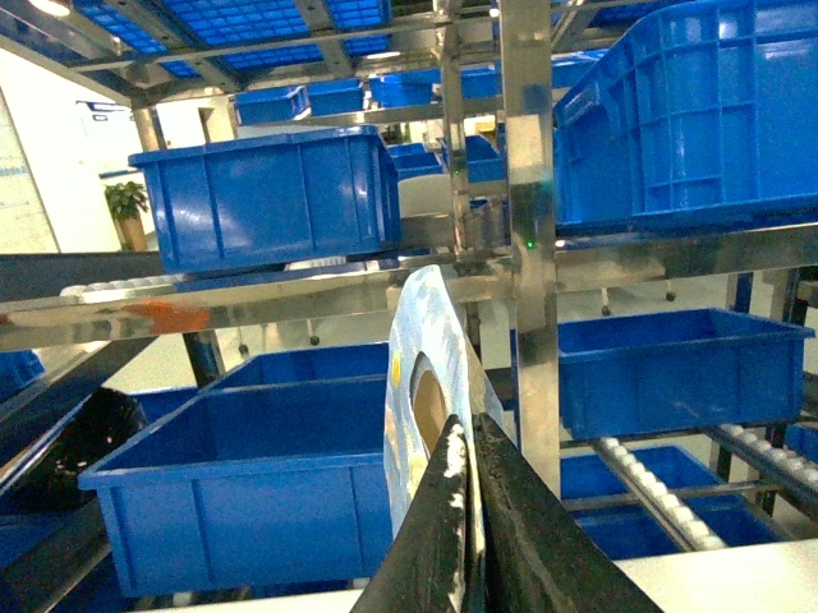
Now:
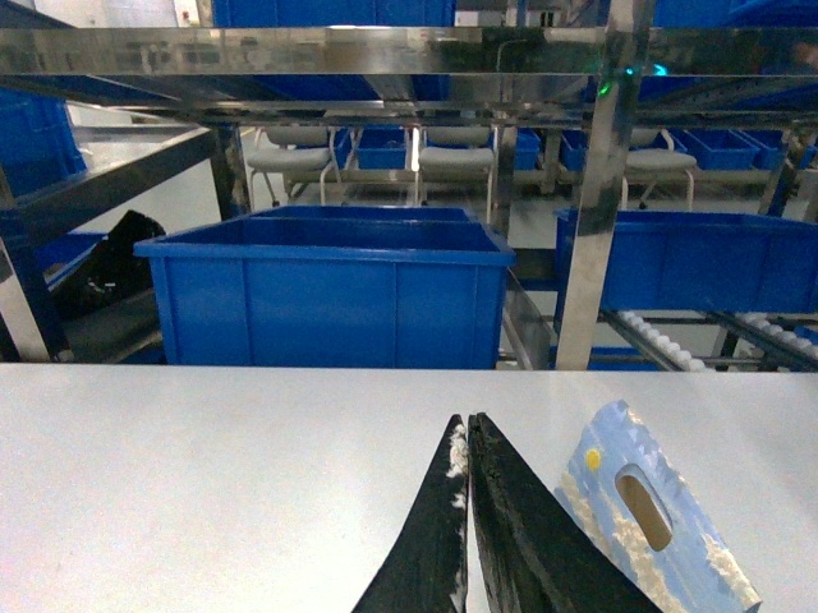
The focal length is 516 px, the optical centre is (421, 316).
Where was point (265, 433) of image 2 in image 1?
out of view
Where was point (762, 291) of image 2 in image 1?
[742, 401]
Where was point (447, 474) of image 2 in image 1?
on the gripper
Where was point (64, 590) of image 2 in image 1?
out of view
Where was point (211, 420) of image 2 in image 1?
out of view
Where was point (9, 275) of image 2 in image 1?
out of view
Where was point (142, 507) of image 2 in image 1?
out of view
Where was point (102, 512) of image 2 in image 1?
out of view
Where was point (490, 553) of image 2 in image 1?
on the gripper
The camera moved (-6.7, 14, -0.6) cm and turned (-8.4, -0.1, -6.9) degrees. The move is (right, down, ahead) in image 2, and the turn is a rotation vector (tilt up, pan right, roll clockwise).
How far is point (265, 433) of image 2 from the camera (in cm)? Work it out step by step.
Match in image 1: out of view, so can't triangulate
Depth ≈ 51.4 cm
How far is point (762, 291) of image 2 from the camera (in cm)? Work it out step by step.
Match in image 1: (742, 401)
Lens distortion: small
Without the rotation = (742, 401) rotated by (8.4, 0.1, 6.9) degrees = (729, 362)
Shift in y = 362 - 291 = 71 px
Pixels from centre = 362 - 316 = 46 px
Depth = (focal length * move down - pixels from centre * move ahead) / shift = (516 * 14 - 46 * (-0.6)) / 71 = (7224 - (-27.6)) / 71 = 7251.6 / 71 = 102.1 cm
